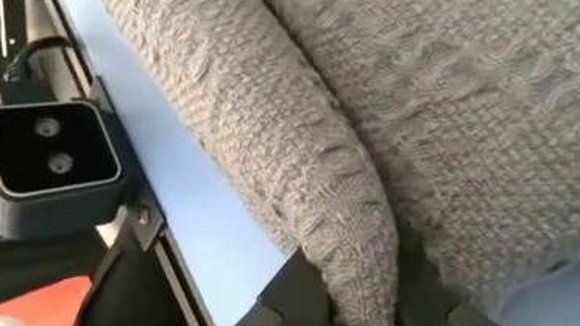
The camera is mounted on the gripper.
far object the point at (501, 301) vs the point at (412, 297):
the point at (501, 301)
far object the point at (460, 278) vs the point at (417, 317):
the point at (460, 278)
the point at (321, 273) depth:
8.4 centimeters
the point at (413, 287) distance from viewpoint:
8.0 centimeters
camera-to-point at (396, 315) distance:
7.7 centimeters
